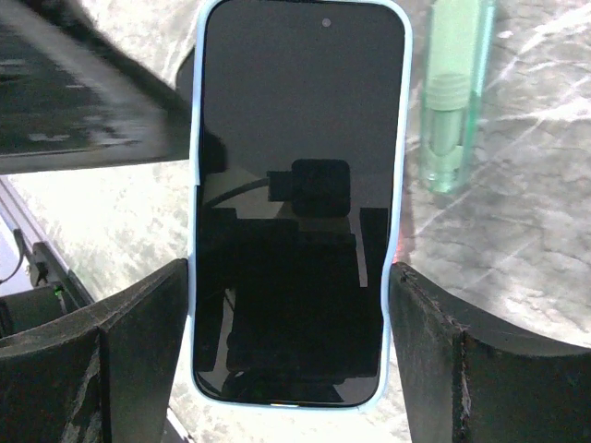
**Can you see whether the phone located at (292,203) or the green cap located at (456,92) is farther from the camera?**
the green cap

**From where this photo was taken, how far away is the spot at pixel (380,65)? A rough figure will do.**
13 cm

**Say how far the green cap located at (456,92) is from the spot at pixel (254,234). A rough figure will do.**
10 cm

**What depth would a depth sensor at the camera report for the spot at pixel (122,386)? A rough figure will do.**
9 cm

